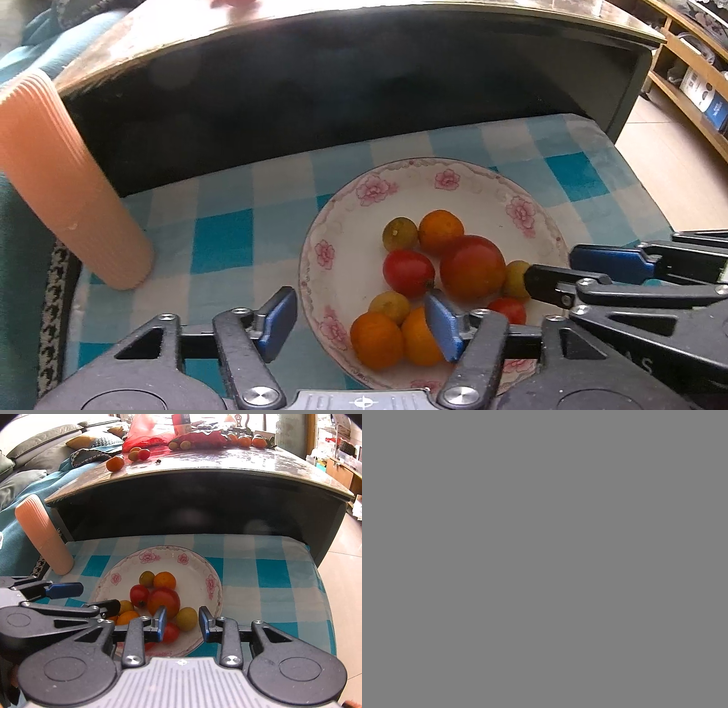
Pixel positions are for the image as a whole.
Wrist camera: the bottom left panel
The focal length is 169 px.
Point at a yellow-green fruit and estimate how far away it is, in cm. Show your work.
Position in the image: (187, 618)
Endpoints: (178, 627), (195, 610)
Apparent span = sqrt((195 - 178)^2 + (627 - 610)^2) = 24 px
Physical span: about 2.9 cm
Depth = focal length * physical span / apparent span = 169 * 2.9 / 24 = 20.4 cm
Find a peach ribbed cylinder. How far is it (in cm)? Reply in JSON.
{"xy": [43, 536], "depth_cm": 23.1}
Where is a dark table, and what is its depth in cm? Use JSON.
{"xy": [203, 500], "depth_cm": 25.1}
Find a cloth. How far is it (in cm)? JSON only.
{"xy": [272, 572], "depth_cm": 24.4}
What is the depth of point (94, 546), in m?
0.356
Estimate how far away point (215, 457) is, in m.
0.251
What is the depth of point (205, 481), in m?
0.221
